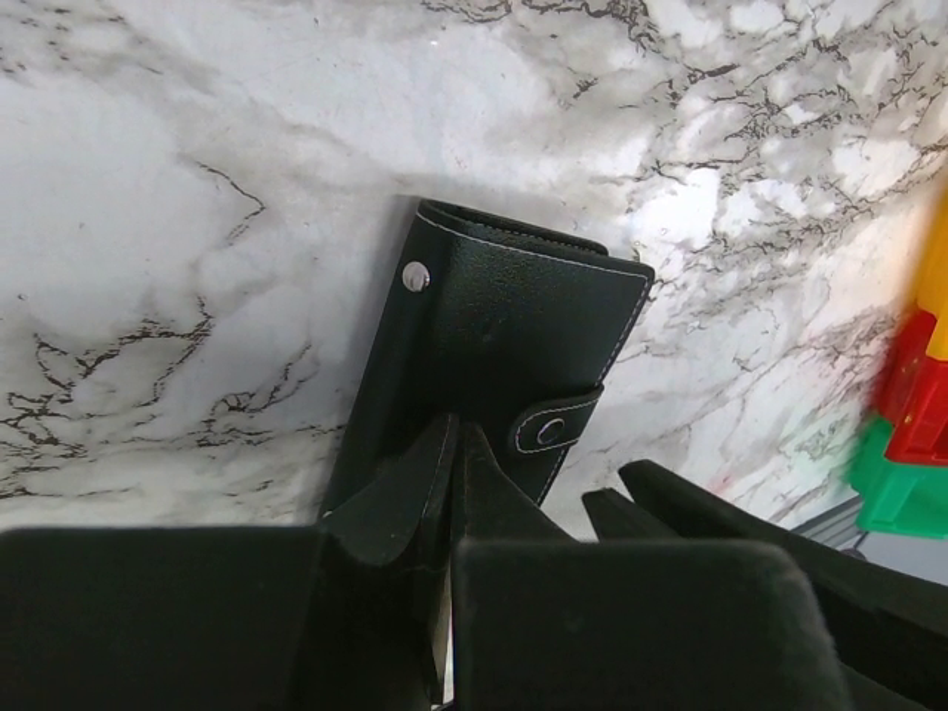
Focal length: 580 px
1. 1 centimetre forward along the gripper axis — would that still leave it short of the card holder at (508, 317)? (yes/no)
yes
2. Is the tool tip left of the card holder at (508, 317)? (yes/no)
yes
